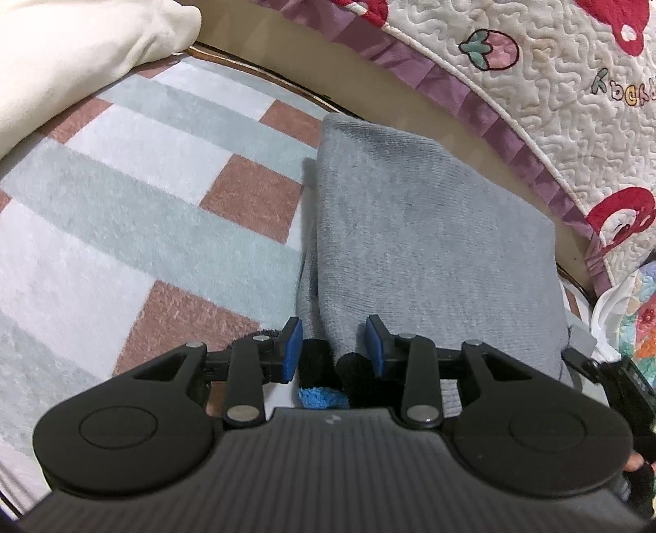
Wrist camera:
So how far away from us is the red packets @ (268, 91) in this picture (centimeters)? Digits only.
no red packets visible
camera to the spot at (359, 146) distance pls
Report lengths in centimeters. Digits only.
21.5
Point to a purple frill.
(500, 131)
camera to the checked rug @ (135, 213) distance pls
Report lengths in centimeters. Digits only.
16.7
